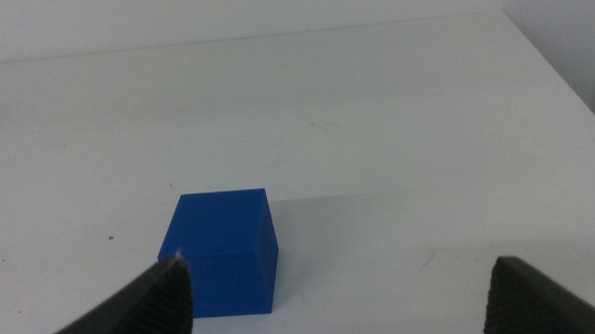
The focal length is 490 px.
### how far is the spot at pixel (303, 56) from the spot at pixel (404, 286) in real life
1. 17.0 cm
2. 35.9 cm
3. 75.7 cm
2.

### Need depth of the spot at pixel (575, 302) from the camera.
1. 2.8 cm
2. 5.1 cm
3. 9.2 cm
3.

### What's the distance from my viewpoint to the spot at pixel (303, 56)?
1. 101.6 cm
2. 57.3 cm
2.

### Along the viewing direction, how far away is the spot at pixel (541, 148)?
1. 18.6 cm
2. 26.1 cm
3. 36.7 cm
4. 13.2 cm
3.

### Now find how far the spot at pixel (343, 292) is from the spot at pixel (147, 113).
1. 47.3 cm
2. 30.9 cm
2.

